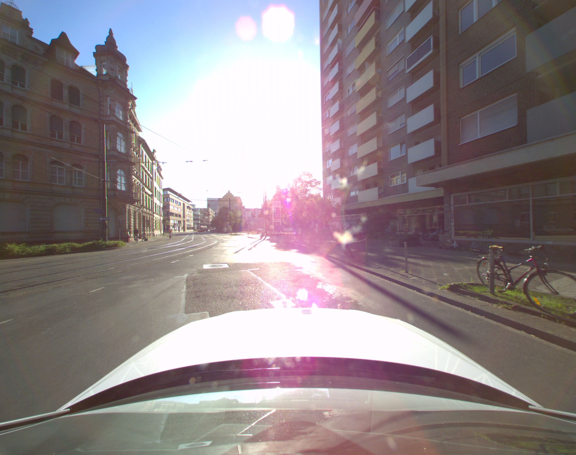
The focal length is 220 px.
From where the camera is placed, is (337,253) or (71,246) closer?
(337,253)

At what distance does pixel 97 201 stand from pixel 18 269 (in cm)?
1725

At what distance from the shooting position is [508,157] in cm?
810

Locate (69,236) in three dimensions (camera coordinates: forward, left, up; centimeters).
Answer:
(2088, 2153, -103)

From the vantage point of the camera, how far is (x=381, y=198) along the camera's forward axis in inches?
936

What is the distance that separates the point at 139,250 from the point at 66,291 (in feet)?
42.6

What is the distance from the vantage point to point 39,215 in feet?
63.2

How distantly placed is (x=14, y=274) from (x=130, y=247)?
14.1 meters

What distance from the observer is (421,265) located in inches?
302

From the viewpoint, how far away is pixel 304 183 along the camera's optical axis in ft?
164

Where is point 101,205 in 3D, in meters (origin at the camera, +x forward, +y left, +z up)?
(22.75, 20.07, 2.14)

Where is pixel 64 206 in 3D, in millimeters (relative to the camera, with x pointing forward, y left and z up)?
(20753, 21880, 1880)

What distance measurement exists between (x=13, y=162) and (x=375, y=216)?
99.9ft

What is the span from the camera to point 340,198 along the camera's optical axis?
30739 mm

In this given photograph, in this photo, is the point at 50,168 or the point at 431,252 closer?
the point at 431,252

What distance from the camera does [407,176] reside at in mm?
20752

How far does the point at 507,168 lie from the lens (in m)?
8.37

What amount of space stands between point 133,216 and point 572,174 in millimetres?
39371

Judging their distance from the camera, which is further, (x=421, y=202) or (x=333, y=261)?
(x=421, y=202)

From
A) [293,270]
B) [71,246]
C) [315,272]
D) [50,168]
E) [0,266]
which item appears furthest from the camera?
[50,168]

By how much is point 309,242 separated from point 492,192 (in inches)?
571

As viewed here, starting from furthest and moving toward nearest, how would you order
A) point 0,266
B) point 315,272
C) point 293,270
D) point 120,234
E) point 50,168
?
point 120,234 > point 50,168 > point 0,266 > point 293,270 > point 315,272

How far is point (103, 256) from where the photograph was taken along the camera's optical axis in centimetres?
1293
